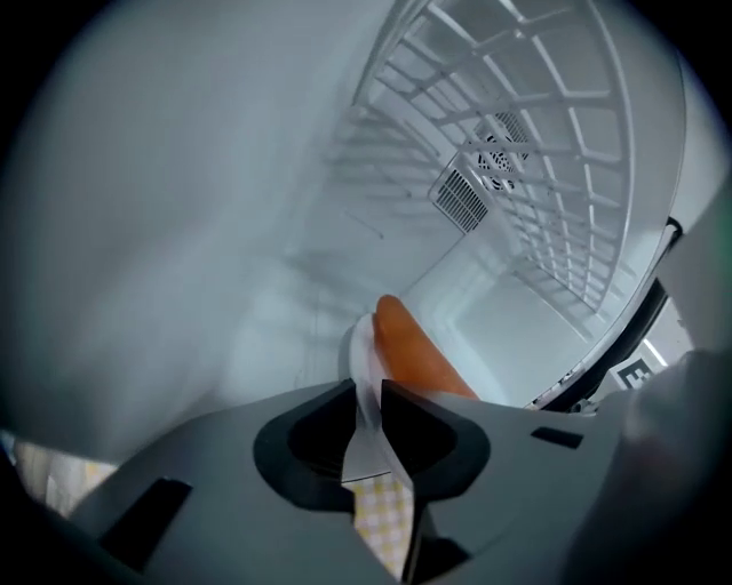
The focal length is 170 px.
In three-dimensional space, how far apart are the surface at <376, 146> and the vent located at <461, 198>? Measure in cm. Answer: Around 12.9 cm, point to point.
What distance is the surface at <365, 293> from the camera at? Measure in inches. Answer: Close to 9.7 in.
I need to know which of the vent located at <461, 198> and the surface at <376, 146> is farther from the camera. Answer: The vent located at <461, 198> is further away.
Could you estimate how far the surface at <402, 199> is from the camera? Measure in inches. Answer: About 7.4 in.
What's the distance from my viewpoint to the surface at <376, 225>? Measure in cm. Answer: It's 20.0 cm away.
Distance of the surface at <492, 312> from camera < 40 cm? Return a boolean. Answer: True
